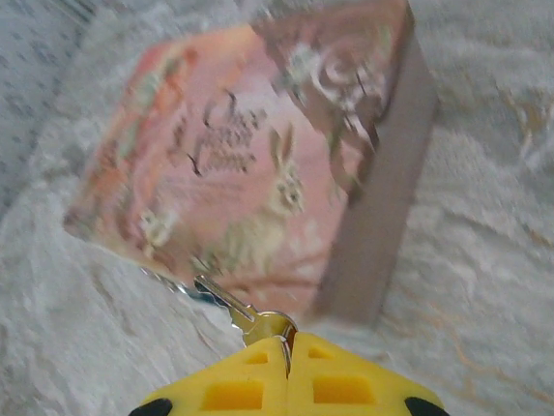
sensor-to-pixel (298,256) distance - 17 cm
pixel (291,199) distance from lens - 18 cm
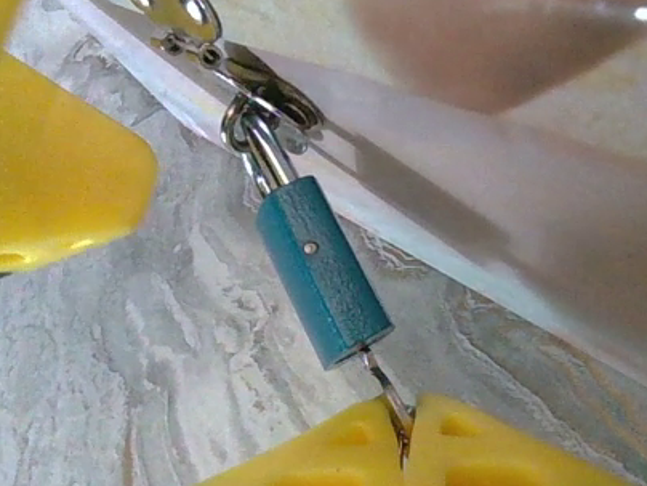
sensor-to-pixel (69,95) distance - 11 cm
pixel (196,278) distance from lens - 17 cm
